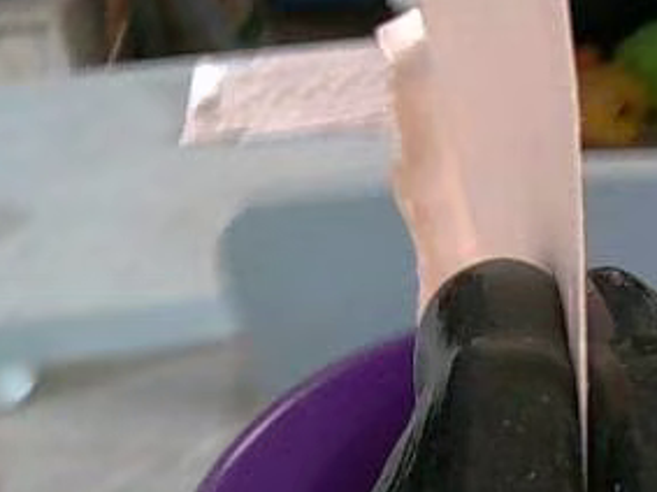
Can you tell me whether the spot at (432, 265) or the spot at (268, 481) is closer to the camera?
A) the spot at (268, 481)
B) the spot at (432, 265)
B
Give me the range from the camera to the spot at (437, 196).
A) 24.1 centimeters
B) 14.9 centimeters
B
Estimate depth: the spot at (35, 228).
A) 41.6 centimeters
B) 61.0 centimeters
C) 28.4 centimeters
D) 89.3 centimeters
D
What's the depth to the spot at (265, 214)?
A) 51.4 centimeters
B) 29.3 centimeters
A
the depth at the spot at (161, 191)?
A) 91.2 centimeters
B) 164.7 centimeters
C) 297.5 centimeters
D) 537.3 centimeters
A
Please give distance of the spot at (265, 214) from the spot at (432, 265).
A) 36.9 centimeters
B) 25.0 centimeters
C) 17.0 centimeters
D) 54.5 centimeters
A
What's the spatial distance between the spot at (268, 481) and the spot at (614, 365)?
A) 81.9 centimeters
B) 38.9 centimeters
B
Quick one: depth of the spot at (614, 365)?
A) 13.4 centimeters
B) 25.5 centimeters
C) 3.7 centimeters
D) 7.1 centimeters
D
